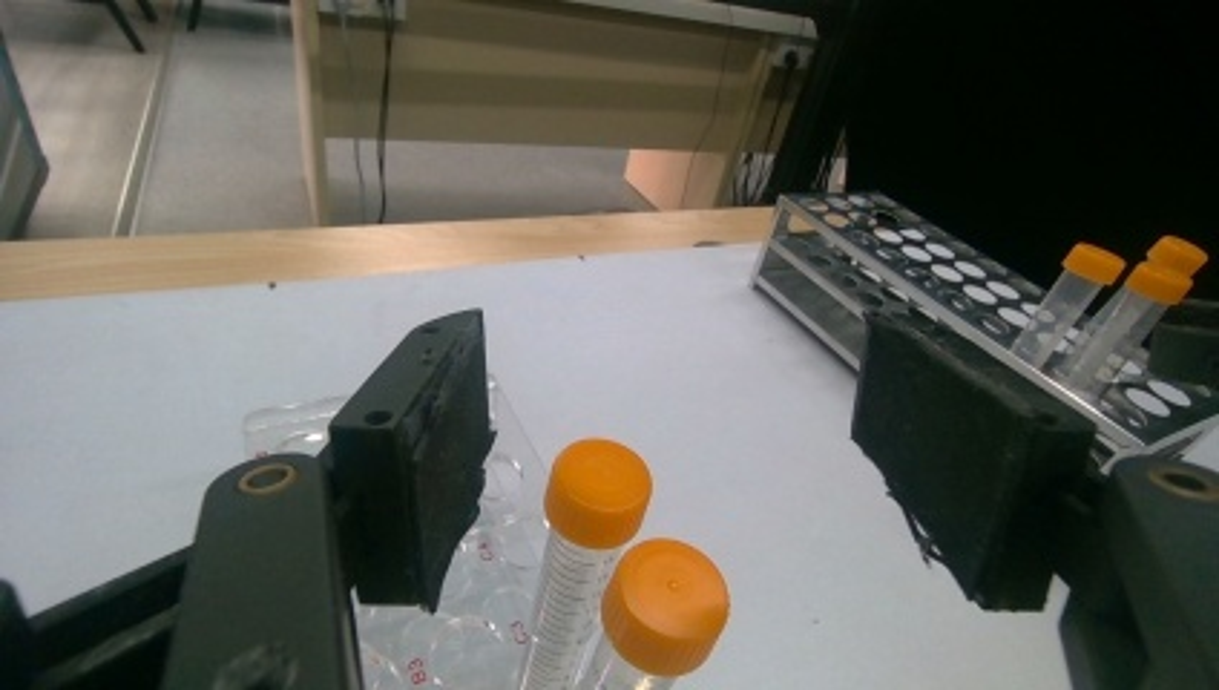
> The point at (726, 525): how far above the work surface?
~0.0 centimetres
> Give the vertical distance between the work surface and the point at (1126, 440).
~7.1 centimetres
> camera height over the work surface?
~21.4 centimetres
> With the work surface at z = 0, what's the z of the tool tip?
~15.0 centimetres
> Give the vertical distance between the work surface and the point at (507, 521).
~6.8 centimetres
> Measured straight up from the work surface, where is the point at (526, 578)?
~6.8 centimetres
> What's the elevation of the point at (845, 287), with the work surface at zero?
~4.4 centimetres
